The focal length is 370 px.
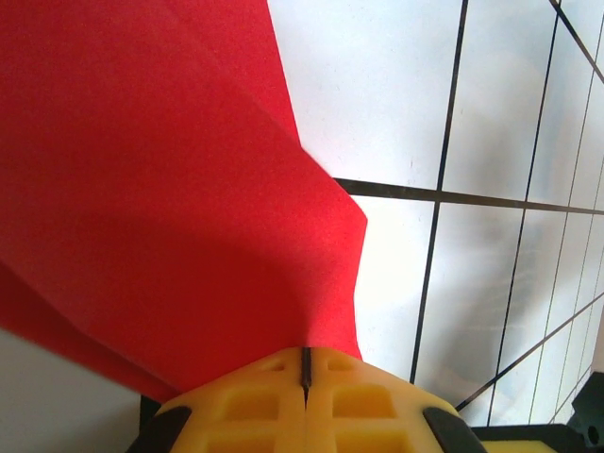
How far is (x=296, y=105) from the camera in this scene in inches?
3.25

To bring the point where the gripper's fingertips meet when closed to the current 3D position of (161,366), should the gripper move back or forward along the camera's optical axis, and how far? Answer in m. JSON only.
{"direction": "back", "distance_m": 0.024}

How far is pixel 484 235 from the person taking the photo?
0.554 ft

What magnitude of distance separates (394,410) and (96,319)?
0.05 meters

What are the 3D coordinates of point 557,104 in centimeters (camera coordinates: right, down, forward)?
(14.9, -7.2, 21.4)

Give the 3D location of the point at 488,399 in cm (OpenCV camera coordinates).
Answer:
(10.7, 9.7, 21.0)

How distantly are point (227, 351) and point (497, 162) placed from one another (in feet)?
0.48

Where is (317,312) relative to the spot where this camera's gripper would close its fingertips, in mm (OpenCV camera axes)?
(3, -13, 3)

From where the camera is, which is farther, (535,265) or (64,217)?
(535,265)

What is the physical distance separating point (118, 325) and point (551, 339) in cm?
34.0

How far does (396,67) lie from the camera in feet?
0.34

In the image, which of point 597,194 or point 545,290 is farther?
point 597,194

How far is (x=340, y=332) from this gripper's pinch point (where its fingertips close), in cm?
1.6

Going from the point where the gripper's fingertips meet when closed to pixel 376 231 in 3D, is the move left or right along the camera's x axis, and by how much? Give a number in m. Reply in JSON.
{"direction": "right", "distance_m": 0.021}

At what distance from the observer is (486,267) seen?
0.18 metres

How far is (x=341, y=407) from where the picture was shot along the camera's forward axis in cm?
7.3

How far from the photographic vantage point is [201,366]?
0.08m

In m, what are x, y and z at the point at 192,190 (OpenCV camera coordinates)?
(-0.020, -0.007, 0.069)

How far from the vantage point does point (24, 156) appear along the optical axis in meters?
0.05

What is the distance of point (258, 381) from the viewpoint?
73 millimetres

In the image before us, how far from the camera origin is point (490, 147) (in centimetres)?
15.8

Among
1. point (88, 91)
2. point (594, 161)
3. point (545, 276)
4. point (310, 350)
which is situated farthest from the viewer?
point (594, 161)

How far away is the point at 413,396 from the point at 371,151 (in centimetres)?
6.3

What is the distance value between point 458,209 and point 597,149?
0.25 metres

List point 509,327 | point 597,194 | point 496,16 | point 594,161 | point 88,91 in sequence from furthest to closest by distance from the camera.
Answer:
point 597,194, point 594,161, point 509,327, point 496,16, point 88,91

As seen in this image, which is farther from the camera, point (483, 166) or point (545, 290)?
point (545, 290)

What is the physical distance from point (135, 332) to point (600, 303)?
0.57m
